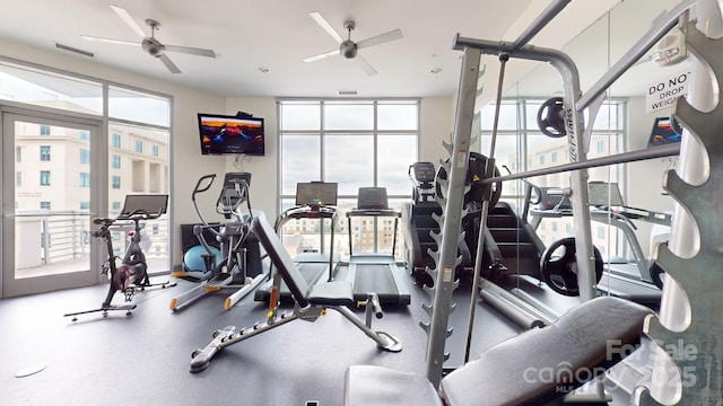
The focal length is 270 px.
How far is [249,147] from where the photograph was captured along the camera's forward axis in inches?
220

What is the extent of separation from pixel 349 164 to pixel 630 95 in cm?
462

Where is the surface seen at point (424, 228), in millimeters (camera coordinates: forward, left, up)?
(4734, -1087, -441)

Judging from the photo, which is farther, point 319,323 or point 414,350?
point 319,323

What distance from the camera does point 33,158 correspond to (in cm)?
395

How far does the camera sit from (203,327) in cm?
285

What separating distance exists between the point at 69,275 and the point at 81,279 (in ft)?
0.50

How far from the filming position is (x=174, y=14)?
3.30 m

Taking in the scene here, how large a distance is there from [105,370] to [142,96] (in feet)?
15.5

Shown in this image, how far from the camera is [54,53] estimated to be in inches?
159

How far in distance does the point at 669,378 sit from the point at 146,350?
327cm

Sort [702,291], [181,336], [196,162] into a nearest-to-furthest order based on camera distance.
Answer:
[702,291], [181,336], [196,162]

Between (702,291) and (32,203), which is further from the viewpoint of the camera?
(32,203)

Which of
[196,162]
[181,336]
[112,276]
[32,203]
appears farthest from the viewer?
[196,162]

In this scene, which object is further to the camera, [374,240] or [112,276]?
[374,240]

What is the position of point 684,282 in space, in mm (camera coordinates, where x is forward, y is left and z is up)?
(439, -518, -128)

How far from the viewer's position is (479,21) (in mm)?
3436

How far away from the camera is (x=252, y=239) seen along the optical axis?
4336 millimetres

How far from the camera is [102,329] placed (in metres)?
2.80

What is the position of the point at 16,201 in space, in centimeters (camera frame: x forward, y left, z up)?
(384, 485, 2)

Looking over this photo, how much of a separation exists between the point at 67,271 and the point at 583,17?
23.8 ft

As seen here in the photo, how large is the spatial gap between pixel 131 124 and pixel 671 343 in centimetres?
640

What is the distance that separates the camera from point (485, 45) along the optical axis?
1346 millimetres
